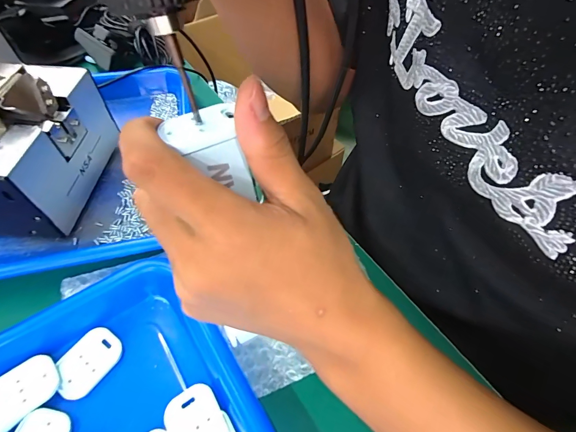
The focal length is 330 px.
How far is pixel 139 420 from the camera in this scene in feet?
0.655

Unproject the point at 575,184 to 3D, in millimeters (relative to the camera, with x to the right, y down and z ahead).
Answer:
(105, -12, 121)

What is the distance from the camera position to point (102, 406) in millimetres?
205

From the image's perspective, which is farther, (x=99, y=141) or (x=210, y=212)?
(x=99, y=141)

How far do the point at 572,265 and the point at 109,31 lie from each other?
0.489 meters

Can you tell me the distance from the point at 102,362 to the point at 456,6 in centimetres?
28.3

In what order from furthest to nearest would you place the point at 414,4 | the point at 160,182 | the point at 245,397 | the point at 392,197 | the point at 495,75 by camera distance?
the point at 392,197
the point at 245,397
the point at 414,4
the point at 495,75
the point at 160,182

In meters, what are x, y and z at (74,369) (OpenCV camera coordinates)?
(-0.135, 0.097, 0.216)

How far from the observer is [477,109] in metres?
0.162

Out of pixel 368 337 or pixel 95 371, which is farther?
pixel 95 371

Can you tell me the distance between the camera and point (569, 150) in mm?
118

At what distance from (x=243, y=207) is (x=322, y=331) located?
70 millimetres

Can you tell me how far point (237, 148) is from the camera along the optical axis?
5.63 inches

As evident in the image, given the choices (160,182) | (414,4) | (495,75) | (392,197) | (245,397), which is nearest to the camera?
(160,182)

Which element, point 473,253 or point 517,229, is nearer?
point 517,229

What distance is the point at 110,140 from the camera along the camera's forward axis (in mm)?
314

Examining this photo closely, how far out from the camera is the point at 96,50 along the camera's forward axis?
401 mm

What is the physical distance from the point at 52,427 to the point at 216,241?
0.563 feet

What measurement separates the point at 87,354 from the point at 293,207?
179 millimetres

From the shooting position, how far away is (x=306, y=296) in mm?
148

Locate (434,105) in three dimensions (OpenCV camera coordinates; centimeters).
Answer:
(8.3, -6.3, 18.7)

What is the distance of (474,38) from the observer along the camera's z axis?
0.482 feet

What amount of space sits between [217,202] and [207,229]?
0.035 ft
